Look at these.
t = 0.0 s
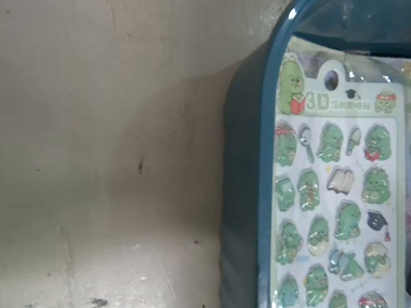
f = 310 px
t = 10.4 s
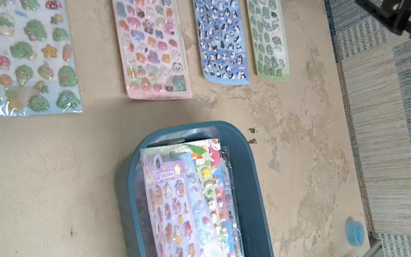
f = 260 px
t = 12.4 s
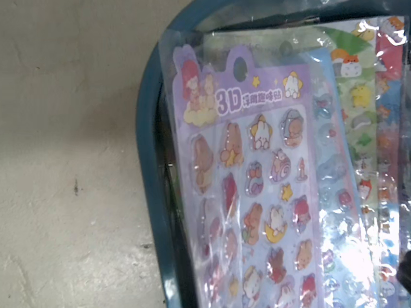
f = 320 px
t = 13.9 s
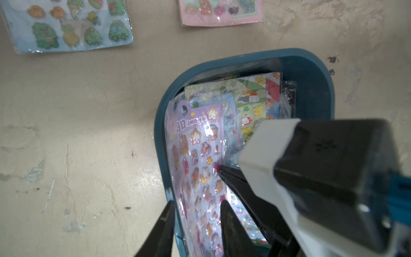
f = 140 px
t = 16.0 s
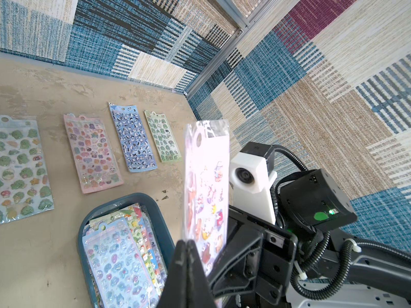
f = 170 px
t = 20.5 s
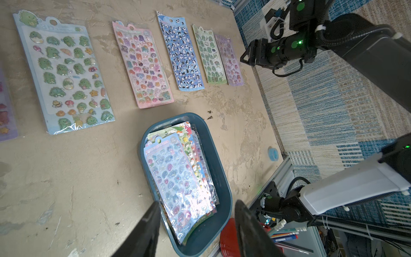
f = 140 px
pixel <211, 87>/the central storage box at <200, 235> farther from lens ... Pixel <211, 87>
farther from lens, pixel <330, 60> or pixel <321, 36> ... Pixel <330, 60>
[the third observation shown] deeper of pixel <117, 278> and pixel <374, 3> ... Pixel <117, 278>
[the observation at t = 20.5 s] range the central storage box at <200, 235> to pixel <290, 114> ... 60.6 cm
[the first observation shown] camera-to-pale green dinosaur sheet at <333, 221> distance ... 16.4 cm
